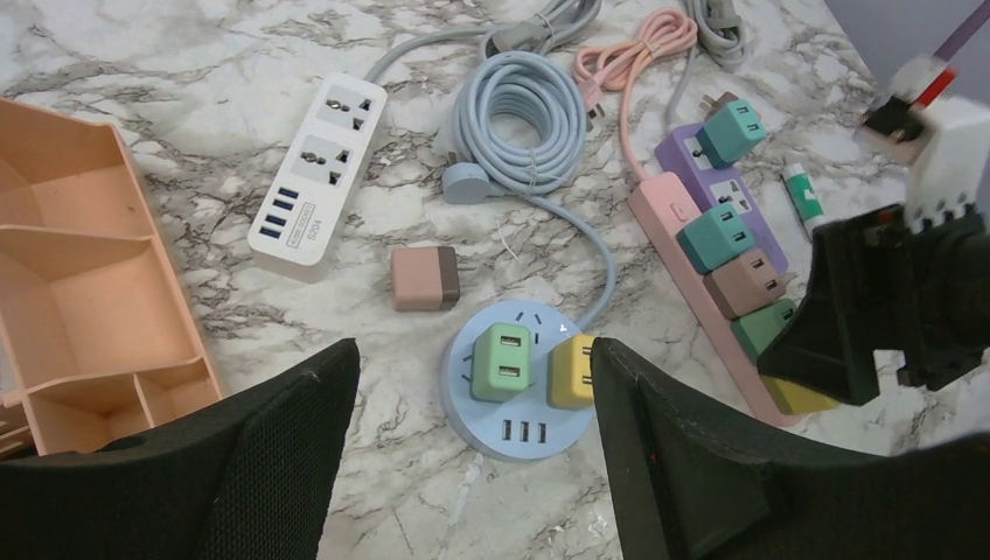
**Looking at the loose plug located at [424, 279], how wide is it? In inches, please. Digits only.**
1.8

**Please identify which of the marble table located at [176, 70] and the round blue hub located at [515, 441] is nearest the camera.**
round blue hub

**How much jaw opening does the white strip located at [318, 169] require? In inches, please. Digits only.**
2.0

**Estimate the camera's range to the white strip located at [318, 169]. In inches, please. Digits only.**
13.7

